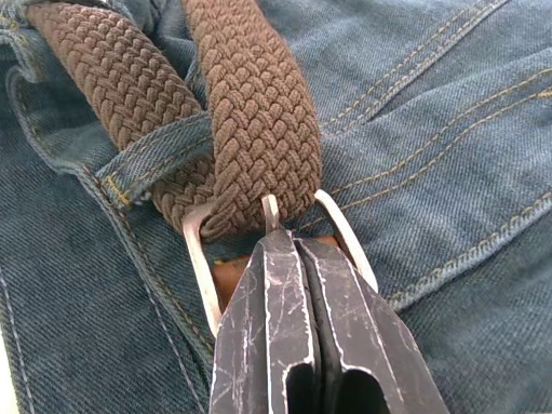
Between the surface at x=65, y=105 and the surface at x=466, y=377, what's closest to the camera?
the surface at x=466, y=377
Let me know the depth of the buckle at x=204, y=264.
96 mm
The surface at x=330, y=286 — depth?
71 mm
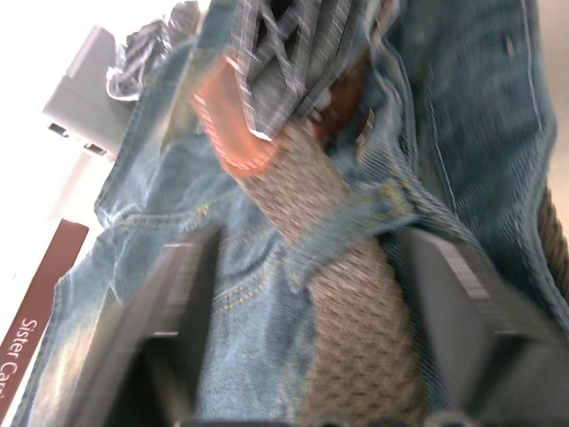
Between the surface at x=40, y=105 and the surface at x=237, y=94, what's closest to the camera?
the surface at x=237, y=94
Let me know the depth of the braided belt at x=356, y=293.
98 mm
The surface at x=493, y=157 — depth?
106 mm
